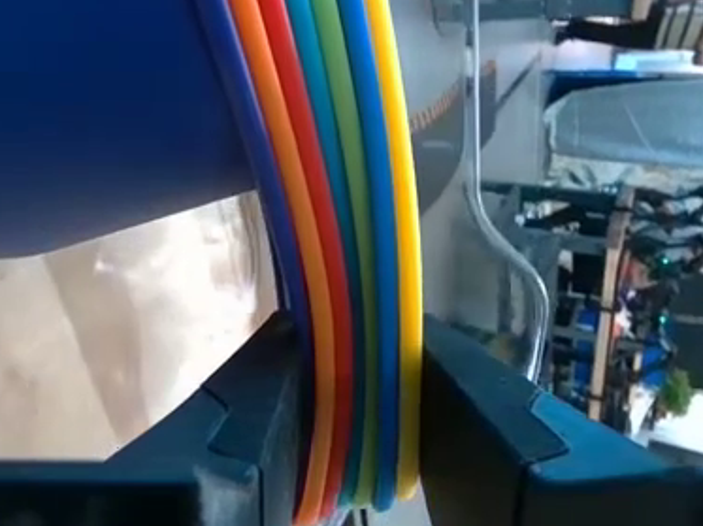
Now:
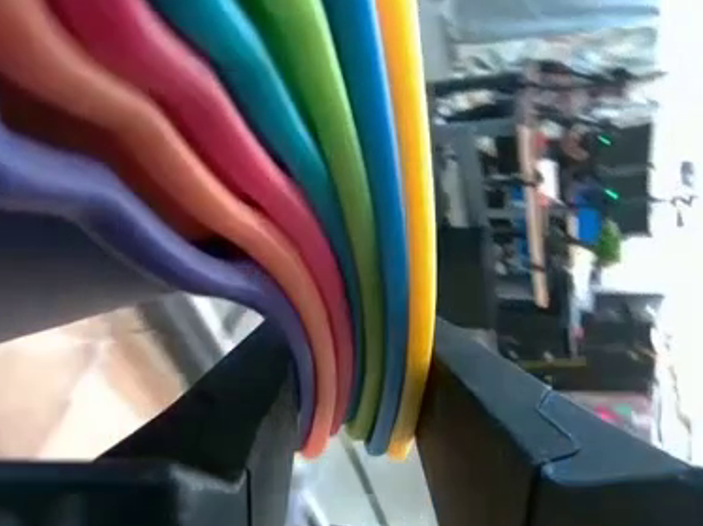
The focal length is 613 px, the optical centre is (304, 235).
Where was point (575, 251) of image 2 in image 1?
[636, 391]
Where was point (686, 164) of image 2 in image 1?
out of view
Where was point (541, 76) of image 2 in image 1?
[634, 202]
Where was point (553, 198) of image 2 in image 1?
[625, 330]
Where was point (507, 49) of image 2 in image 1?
[604, 170]
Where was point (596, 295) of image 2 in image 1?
[650, 440]
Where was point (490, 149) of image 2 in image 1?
[567, 265]
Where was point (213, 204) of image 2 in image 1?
moved
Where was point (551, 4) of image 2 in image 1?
[661, 135]
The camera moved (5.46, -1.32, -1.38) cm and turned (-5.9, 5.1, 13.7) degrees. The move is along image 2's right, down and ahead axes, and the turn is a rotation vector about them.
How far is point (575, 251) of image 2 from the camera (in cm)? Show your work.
Match in image 1: (636, 391)
Lens distortion: small
Corrected for the turn = (636, 391) rotated by (5.9, -5.1, -13.7) degrees = (583, 249)
Parallax in x = 583 − 575 = 8 px, too small to triangulate
Depth ≈ 378.7 cm
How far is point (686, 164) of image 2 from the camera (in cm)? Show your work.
Match in image 1: out of view, so can't triangulate
Depth ≈ 363.2 cm
